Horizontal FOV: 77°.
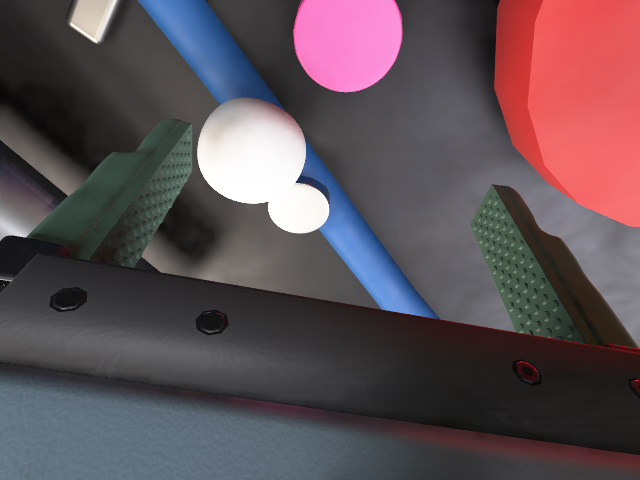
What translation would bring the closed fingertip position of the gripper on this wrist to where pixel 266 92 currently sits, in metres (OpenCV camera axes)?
(-0.035, -0.051, 0.052)

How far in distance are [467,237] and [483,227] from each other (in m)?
0.118

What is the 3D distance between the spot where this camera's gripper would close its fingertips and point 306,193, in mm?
75

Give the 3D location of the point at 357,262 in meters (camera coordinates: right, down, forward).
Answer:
(0.025, 0.015, 0.262)

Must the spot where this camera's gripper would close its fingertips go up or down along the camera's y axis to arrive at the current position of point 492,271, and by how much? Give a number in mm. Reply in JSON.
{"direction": "down", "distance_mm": 34}

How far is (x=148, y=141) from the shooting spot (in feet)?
0.404

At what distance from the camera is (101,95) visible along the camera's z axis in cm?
21.1

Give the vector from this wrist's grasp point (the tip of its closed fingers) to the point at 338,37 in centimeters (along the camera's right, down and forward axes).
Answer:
(0.0, -5.8, 1.1)

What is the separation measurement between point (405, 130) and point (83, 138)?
0.180 meters

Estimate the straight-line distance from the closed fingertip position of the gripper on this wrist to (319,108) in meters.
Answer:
0.076

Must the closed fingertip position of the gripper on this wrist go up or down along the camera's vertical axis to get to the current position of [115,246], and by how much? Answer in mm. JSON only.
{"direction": "down", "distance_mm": 25}

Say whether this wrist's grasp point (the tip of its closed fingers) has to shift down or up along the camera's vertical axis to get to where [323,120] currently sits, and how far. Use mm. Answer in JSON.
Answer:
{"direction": "up", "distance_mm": 41}

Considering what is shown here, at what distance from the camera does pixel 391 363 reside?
6.1 centimetres

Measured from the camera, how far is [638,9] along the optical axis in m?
0.131

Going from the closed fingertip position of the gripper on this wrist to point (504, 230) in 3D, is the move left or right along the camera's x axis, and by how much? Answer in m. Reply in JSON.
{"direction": "right", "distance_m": 0.054}

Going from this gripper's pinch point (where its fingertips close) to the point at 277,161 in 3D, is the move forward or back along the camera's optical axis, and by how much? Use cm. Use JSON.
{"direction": "forward", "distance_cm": 2.0}

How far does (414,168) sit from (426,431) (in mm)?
195

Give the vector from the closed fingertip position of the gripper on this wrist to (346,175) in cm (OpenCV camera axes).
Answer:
(0.8, -1.4, 8.5)

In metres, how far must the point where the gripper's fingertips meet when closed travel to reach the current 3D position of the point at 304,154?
0.040

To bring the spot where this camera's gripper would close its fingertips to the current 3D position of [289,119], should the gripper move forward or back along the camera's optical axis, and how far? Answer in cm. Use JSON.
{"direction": "forward", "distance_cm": 2.6}
